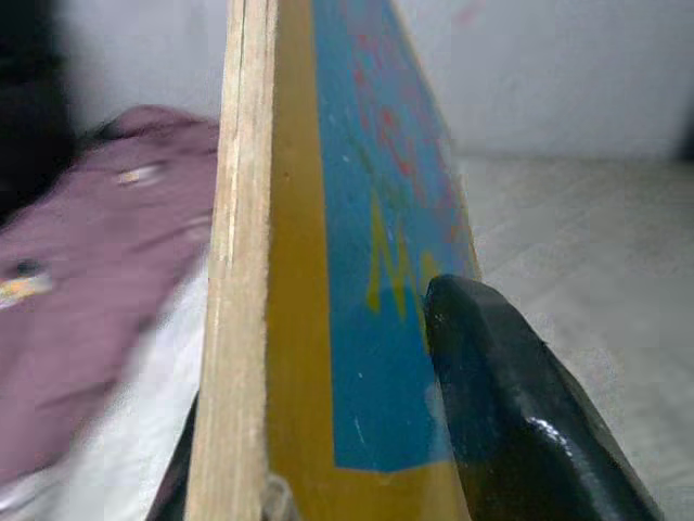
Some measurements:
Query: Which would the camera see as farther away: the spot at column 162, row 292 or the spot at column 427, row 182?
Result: spot at column 162, row 292
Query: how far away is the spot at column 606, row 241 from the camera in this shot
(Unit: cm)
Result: 94
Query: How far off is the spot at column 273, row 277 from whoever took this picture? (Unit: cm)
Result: 6
